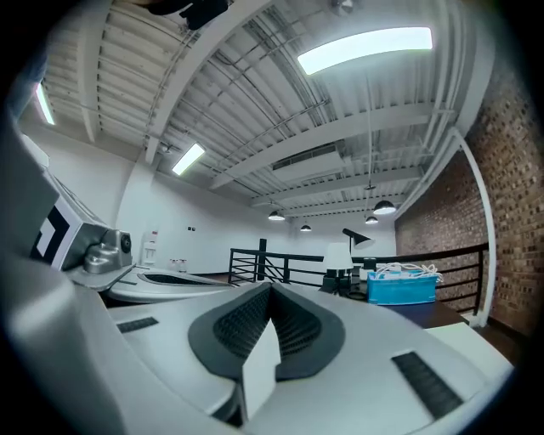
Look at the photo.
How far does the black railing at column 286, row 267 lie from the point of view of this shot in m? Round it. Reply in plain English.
1.9 m, roughly.
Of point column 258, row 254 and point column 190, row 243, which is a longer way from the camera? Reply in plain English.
Point column 190, row 243, it's more distant.
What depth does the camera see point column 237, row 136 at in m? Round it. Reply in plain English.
It's about 2.1 m away.
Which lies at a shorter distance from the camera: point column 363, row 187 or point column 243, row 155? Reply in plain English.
The nearer one is point column 243, row 155.
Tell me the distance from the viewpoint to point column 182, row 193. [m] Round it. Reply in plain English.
Around 3.0 m.
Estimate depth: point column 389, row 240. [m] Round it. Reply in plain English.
Estimated at 3.5 m.
